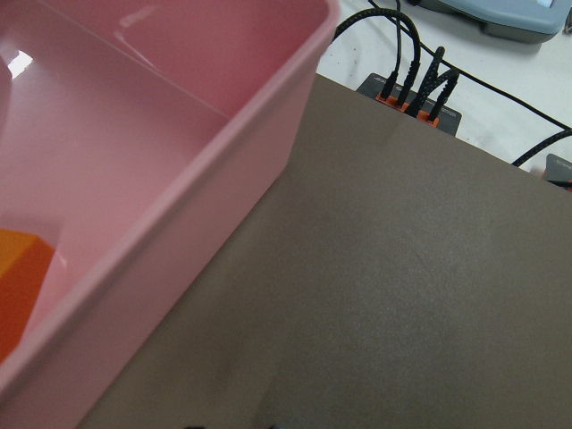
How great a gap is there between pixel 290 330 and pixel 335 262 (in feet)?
0.139

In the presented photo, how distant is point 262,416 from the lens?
0.182 meters

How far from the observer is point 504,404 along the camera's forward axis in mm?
193

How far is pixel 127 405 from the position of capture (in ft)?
0.588

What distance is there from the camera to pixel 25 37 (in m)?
0.258

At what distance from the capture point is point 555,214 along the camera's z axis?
0.240m

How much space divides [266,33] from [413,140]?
0.120 metres

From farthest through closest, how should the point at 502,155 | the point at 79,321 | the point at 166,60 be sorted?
the point at 502,155, the point at 166,60, the point at 79,321

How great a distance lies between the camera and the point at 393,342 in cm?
20.1

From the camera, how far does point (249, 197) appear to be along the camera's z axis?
198 mm

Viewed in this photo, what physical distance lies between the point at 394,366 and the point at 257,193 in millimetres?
107

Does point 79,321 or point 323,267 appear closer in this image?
point 79,321

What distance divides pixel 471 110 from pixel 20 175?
383 millimetres

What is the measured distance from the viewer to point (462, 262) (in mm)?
222

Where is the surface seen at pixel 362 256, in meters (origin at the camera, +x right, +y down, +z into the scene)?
(0.040, 0.023, 0.218)

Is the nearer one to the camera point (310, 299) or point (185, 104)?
point (310, 299)

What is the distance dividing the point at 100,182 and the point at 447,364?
7.83 inches

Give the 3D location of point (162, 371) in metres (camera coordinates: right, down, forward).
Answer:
(-0.056, 0.071, 0.186)

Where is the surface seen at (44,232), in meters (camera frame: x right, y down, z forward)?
(-0.122, 0.010, 0.207)

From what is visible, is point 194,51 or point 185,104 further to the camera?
point 185,104

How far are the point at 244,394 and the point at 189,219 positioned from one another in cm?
9.5

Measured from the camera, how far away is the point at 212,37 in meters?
0.199

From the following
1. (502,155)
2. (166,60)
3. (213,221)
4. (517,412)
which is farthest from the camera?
(502,155)
